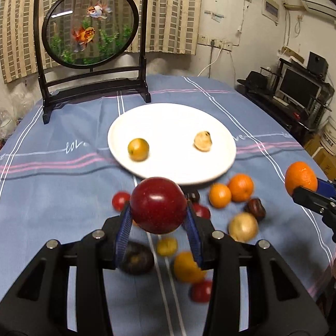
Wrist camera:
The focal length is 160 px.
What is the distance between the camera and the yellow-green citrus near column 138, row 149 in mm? 261 millimetres.
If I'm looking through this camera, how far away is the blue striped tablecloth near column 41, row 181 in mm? 224 millimetres.
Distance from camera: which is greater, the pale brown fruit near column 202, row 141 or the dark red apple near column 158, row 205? The pale brown fruit.
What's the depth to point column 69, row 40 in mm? 285 millimetres.
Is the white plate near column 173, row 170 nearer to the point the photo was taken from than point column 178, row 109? Yep.
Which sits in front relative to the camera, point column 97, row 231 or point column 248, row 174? Point column 97, row 231.
